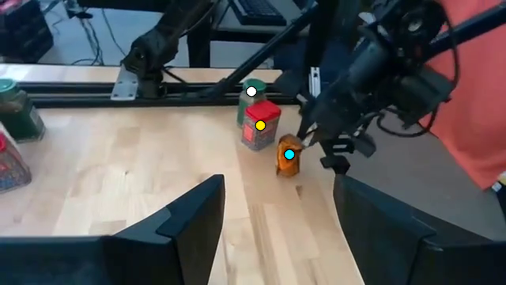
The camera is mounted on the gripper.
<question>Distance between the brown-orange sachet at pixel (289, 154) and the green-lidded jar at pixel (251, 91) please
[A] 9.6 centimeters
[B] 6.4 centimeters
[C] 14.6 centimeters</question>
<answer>C</answer>
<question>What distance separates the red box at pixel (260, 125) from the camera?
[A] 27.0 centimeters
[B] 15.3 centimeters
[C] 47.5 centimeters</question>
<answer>C</answer>
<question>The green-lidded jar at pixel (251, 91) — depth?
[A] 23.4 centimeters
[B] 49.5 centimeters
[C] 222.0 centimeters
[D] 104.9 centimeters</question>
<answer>B</answer>
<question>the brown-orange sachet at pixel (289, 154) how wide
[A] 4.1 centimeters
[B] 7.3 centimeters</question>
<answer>A</answer>
